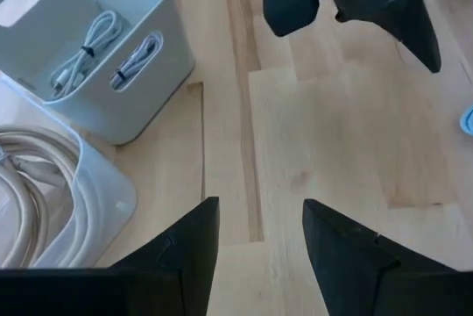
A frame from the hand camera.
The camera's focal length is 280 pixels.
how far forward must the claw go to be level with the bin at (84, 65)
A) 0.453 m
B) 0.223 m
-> B) 0.223 m
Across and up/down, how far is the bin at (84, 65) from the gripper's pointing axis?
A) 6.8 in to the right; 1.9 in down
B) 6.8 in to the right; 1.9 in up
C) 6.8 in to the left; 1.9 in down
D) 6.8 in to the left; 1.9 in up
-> D) 6.8 in to the left; 1.9 in up
